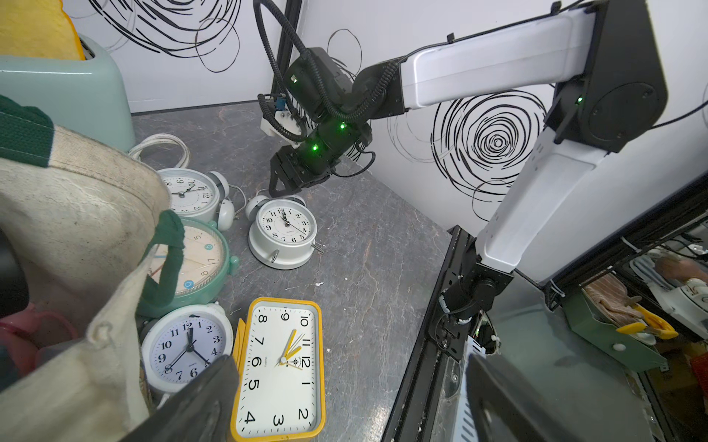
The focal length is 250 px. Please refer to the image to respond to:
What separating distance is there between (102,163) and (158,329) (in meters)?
0.166

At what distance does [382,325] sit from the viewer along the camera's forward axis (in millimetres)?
423

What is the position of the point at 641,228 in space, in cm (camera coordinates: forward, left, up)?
(54.3, -64.0, -0.9)

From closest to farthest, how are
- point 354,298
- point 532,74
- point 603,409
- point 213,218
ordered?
point 532,74 → point 213,218 → point 354,298 → point 603,409

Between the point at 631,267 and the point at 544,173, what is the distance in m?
0.656

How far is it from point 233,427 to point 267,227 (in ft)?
0.821

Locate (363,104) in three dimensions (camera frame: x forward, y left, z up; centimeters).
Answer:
(31.0, -1.4, 14.0)

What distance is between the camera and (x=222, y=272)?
1.038ft

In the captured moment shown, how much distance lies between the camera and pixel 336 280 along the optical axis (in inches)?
17.60

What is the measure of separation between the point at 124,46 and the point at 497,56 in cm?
65.9

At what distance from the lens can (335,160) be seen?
39.3 centimetres

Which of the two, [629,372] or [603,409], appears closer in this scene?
[603,409]

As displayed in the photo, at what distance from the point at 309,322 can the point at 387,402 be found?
15.0cm

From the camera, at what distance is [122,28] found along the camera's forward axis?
0.467m

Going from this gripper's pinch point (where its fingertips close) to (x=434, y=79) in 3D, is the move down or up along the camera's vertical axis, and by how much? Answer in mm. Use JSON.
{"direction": "up", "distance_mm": 207}

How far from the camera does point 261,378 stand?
11.07 inches

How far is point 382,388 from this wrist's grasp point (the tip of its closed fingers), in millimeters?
314

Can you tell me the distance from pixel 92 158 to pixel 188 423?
22.0cm

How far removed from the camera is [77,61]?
29.9cm

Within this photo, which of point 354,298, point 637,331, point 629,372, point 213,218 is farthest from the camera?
point 629,372

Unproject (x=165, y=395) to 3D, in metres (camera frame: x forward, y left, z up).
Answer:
(0.234, 0.178, -0.154)

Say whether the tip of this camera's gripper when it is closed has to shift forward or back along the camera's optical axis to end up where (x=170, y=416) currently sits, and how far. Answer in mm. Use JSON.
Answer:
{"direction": "back", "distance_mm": 32}

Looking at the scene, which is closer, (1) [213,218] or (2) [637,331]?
(1) [213,218]

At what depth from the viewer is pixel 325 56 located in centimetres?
33.5

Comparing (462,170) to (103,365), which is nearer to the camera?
(103,365)

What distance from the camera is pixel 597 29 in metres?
0.223

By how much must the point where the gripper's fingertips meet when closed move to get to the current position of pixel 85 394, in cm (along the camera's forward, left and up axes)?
(0.2, 10.6, -1.3)
